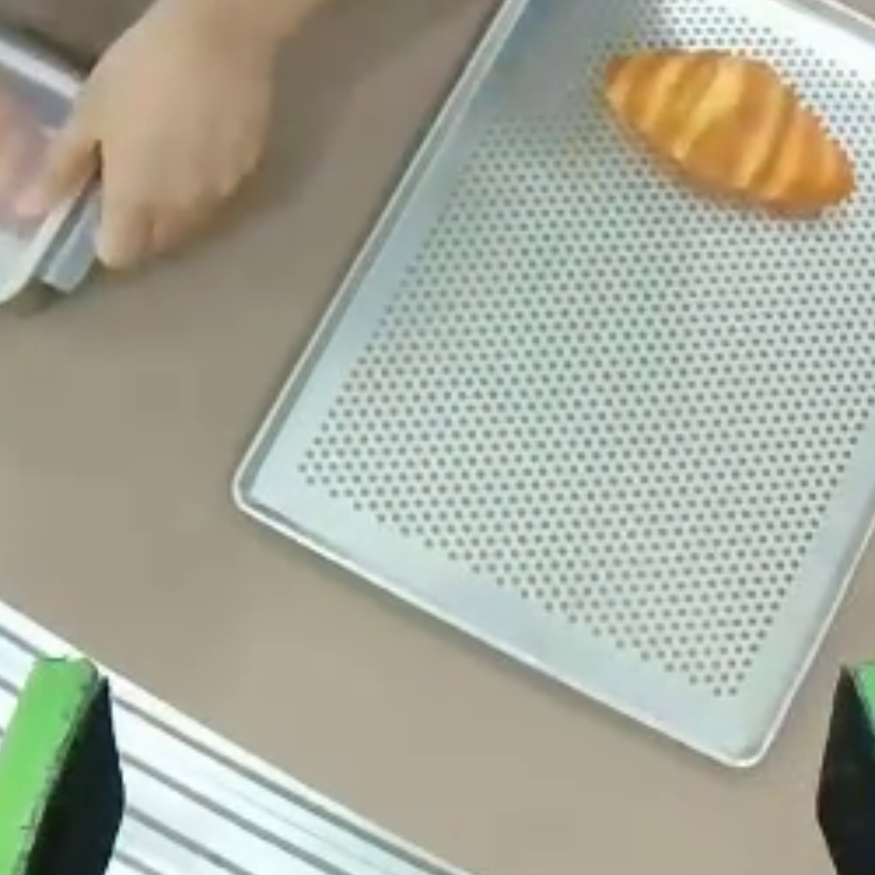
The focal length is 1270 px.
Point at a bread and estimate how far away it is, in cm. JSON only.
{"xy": [719, 117], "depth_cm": 64.2}
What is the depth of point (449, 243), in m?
0.68
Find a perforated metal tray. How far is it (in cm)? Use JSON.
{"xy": [600, 411], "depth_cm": 66.0}
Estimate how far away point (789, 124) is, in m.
0.65
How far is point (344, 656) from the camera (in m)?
0.64
